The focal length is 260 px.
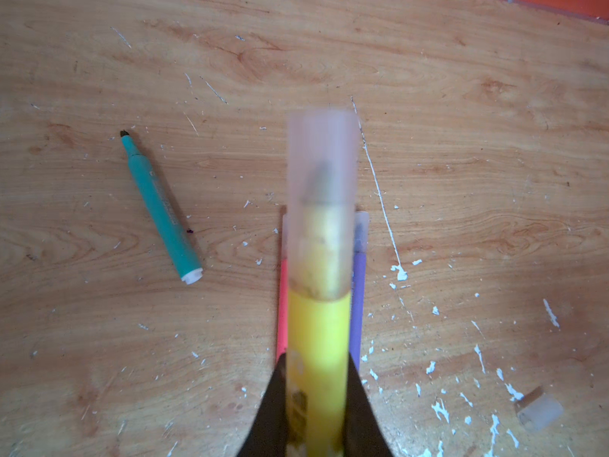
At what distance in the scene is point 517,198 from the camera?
0.944ft

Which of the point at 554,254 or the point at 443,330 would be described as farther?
the point at 554,254

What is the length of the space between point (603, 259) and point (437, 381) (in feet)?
0.88

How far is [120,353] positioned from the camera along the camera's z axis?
17.7 centimetres

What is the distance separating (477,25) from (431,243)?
0.31m

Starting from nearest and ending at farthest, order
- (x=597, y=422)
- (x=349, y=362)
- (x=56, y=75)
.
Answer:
(x=349, y=362) < (x=56, y=75) < (x=597, y=422)

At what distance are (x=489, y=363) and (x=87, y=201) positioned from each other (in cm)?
35.9

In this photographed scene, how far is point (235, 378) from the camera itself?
189 mm

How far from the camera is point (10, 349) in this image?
16.6cm

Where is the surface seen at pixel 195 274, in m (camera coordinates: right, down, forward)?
(-0.078, 0.031, 0.187)

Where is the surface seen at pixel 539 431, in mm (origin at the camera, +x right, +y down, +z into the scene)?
(212, 171, 232)

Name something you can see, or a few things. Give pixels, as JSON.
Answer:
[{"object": "yellow pen", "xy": [317, 324]}, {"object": "clear cap", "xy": [322, 158]}]

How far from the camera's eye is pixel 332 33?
28.0 centimetres

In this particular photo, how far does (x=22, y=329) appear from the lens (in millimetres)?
169

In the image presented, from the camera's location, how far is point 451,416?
0.22m

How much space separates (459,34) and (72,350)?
1.643 ft

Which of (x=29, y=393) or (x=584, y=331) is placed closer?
(x=29, y=393)

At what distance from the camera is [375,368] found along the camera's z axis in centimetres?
21.2
